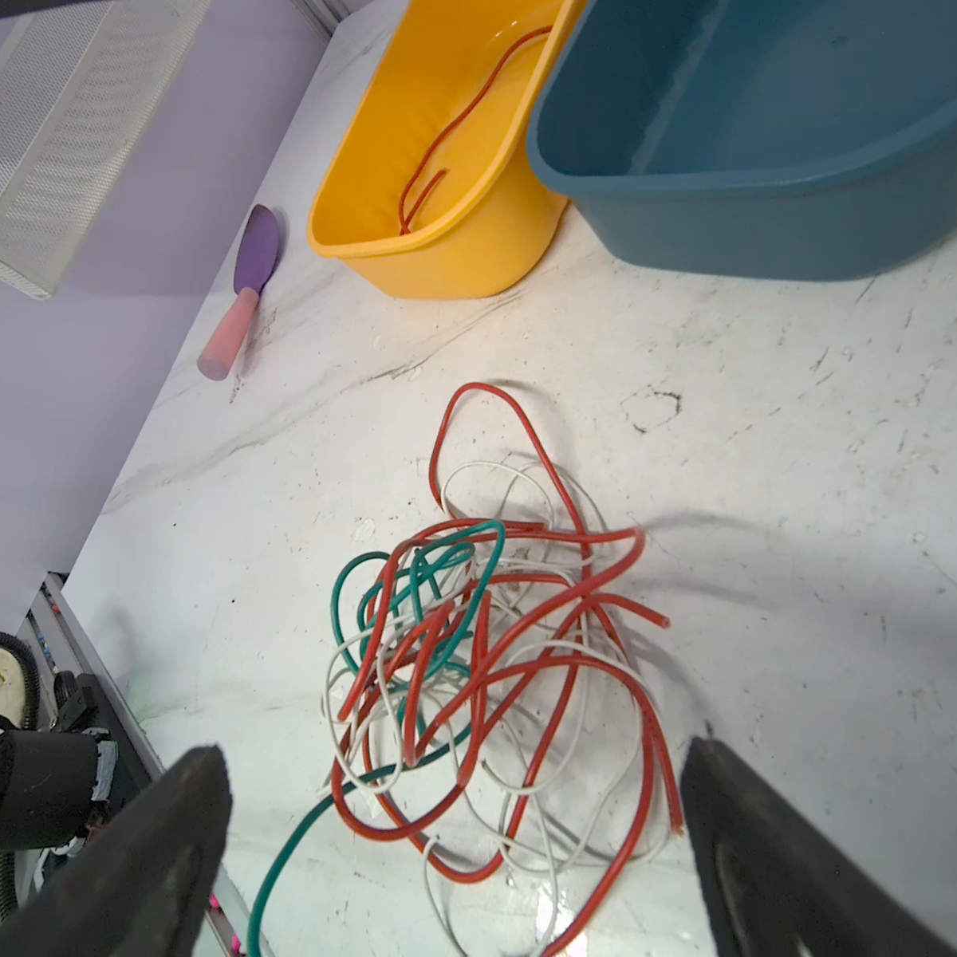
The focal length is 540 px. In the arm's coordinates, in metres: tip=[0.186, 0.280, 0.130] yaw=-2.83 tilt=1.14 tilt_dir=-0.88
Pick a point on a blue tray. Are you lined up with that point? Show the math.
Blue tray: pixel (753, 137)
Spot straight below the gripper: (660, 781)
Error right in the image ≈ 0.089 m
Error up in the image ≈ 0.230 m
Image right, in the arm's axes = (cos(yaw), sin(yaw)) = (cos(-2.83), sin(-2.83)) = (-0.952, -0.307)
Image up, in the arm's axes = (-sin(yaw), cos(yaw)) = (0.307, -0.952)
Move = error right * image right + error up * image up = 0.089 * (-0.952, -0.307) + 0.230 * (0.307, -0.952) = (-0.014, -0.246) m
New position = tip + move = (0.186, 0.280) + (-0.014, -0.246) = (0.172, 0.034) m
Length of the move = sqrt((-0.014)^2 + (-0.246)^2) = 0.246 m
Lined up (within 0.02 m)? 0.246 >= 0.02, so no
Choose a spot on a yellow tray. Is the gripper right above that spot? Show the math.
Yellow tray: pixel (486, 221)
Spot straight below the gripper: (660, 781)
Error right in the image ≈ -0.020 m
Error up in the image ≈ 0.215 m
Image right, in the arm's axes = (cos(yaw), sin(yaw)) = (cos(-2.83), sin(-2.83)) = (-0.952, -0.307)
Image up, in the arm's axes = (-sin(yaw), cos(yaw)) = (0.307, -0.952)
Move = error right * image right + error up * image up = -0.020 * (-0.952, -0.307) + 0.215 * (0.307, -0.952) = (0.085, -0.199) m
New position = tip + move = (0.186, 0.280) + (0.085, -0.199) = (0.271, 0.081) m
Length of the move = sqrt(0.085^2 + (-0.199)^2) = 0.216 m
Lined up (within 0.02 m)? 0.216 >= 0.02, so no
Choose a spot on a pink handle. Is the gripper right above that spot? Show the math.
Pink handle: pixel (226, 340)
Spot straight below the gripper: (660, 781)
Error right in the image ≈ -0.293 m
Error up in the image ≈ 0.312 m
Image right, in the arm's axes = (cos(yaw), sin(yaw)) = (cos(-2.83), sin(-2.83)) = (-0.952, -0.307)
Image up, in the arm's axes = (-sin(yaw), cos(yaw)) = (0.307, -0.952)
Move = error right * image right + error up * image up = -0.293 * (-0.952, -0.307) + 0.312 * (0.307, -0.952) = (0.375, -0.207) m
New position = tip + move = (0.186, 0.280) + (0.375, -0.207) = (0.561, 0.073) m
Length of the move = sqrt(0.375^2 + (-0.207)^2) = 0.428 m
Lined up (within 0.02 m)? 0.428 >= 0.02, so no
